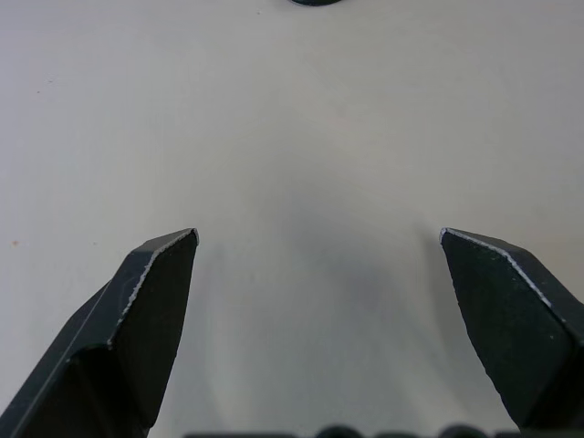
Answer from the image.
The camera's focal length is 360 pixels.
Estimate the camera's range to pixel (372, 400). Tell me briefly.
Roughly 10.1 cm from the viewpoint.
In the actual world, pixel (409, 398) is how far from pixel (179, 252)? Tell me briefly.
About 7.4 cm.
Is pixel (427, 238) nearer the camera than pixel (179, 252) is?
Nope
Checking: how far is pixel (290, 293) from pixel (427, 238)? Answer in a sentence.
I get 4.8 cm.
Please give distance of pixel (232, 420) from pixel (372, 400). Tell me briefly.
Straight line: 4.2 cm.
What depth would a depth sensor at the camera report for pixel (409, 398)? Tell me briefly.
Estimated at 9.9 cm.
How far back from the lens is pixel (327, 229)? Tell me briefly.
Estimated at 12.6 cm.
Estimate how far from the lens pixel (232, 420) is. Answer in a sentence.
It's about 10.6 cm away.
